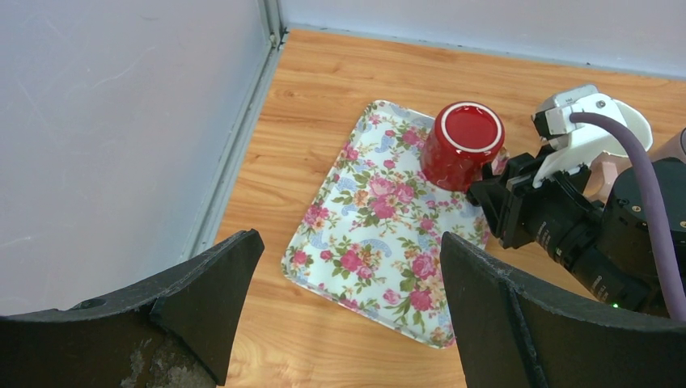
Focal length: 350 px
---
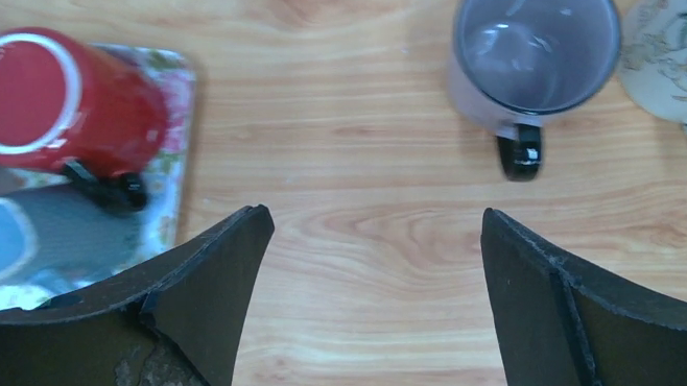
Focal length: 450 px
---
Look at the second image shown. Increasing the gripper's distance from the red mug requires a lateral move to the right.
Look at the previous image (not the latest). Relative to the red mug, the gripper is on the left.
